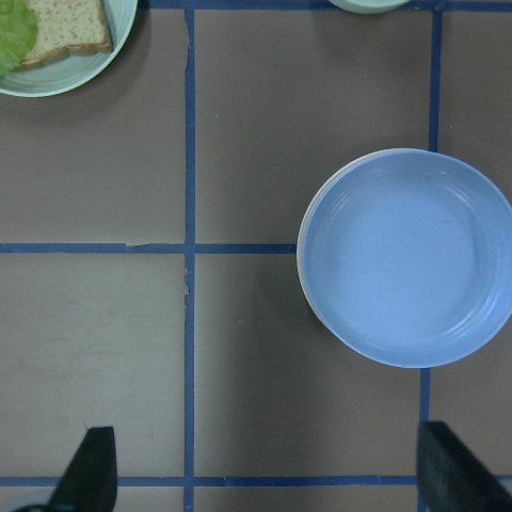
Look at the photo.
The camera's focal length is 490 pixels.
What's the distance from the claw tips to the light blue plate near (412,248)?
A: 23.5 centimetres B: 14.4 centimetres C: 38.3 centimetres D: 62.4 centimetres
C
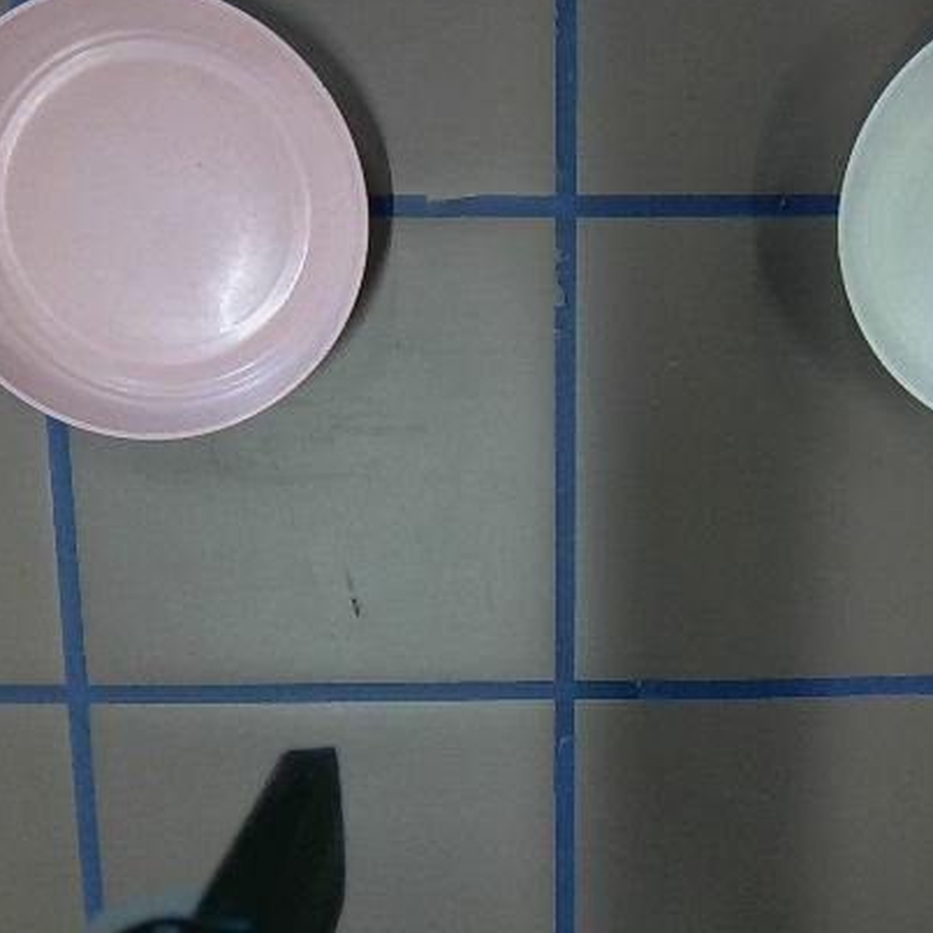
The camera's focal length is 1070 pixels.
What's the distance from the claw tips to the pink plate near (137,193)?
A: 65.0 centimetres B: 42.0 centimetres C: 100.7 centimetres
B
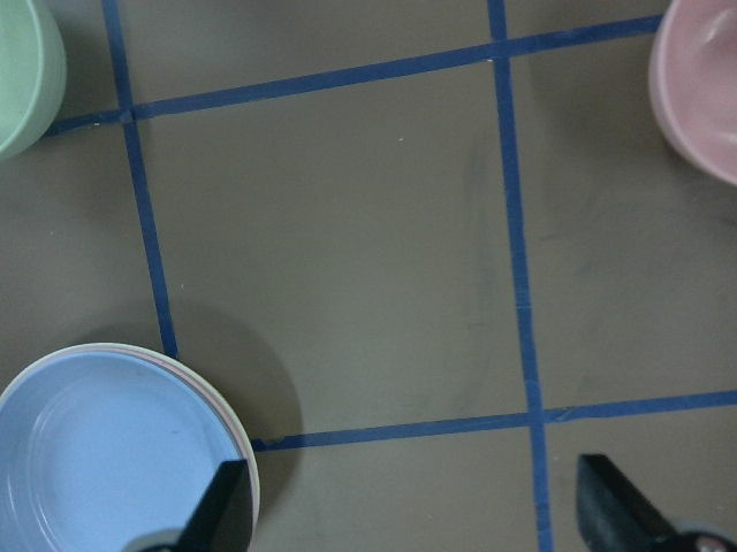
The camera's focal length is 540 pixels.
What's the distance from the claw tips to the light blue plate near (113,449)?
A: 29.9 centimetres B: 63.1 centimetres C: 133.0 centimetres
A
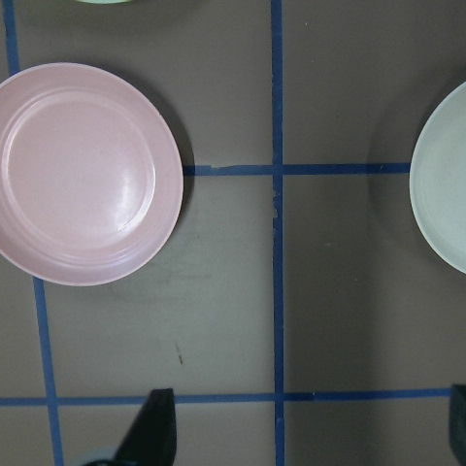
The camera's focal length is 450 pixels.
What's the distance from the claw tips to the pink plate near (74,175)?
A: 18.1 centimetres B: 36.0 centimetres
B
